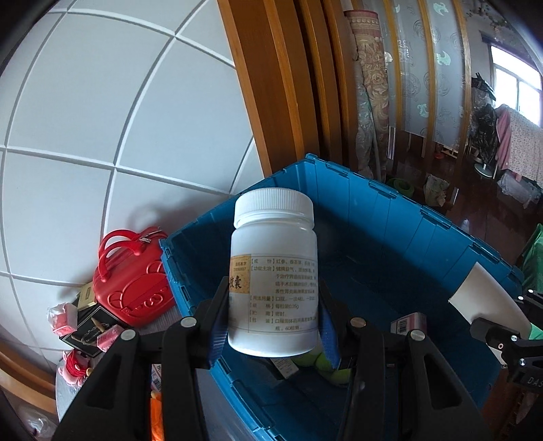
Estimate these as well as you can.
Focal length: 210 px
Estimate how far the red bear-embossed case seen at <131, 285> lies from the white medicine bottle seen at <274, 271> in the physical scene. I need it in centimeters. roughly 55.6cm
